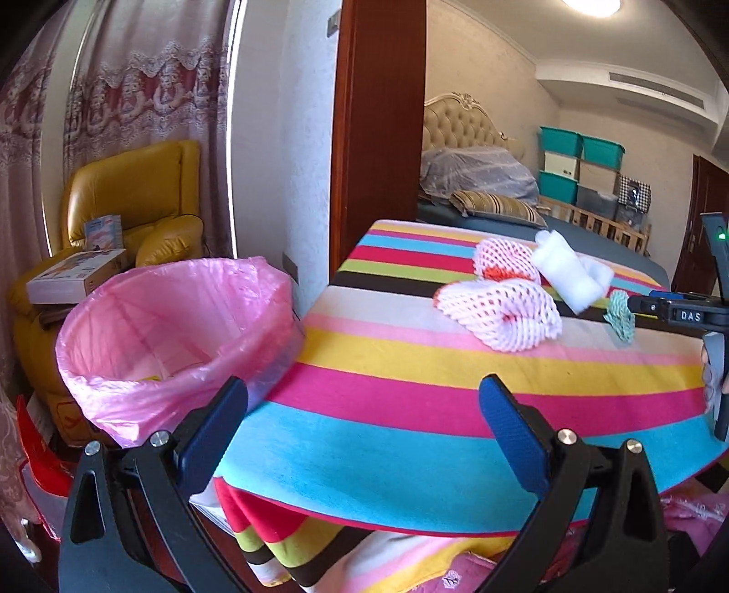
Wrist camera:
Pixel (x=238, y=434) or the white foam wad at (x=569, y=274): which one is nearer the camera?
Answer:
pixel (x=238, y=434)
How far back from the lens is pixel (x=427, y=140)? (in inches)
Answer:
76.0
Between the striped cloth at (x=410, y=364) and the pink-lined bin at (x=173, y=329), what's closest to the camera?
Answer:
striped cloth
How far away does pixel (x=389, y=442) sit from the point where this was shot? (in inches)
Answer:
5.9
